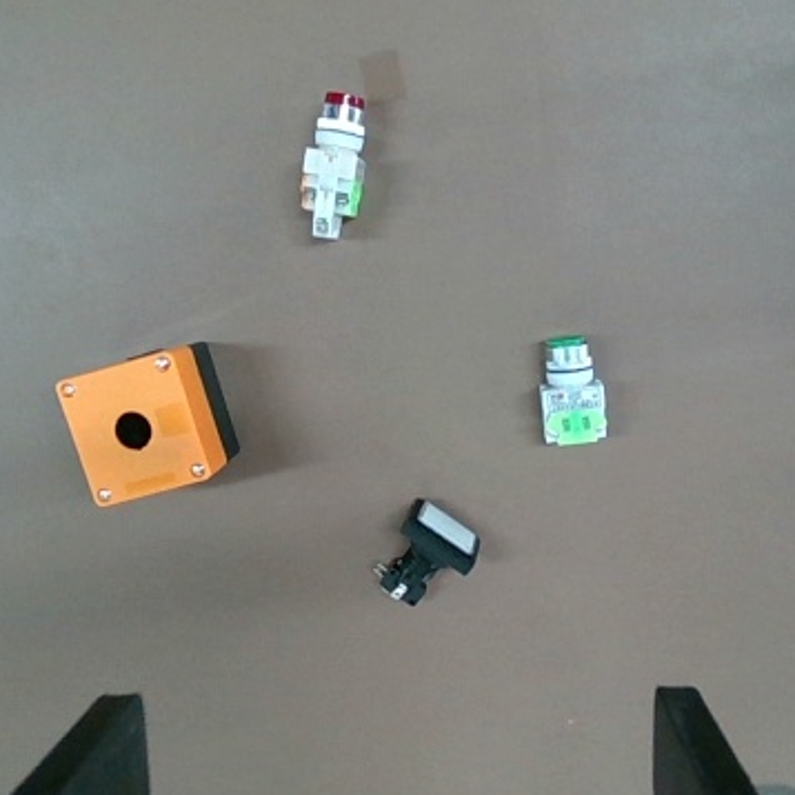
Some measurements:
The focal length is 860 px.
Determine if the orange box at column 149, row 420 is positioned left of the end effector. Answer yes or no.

yes

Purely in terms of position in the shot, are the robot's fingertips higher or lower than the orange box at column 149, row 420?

lower

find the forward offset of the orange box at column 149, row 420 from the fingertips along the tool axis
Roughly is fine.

~33cm

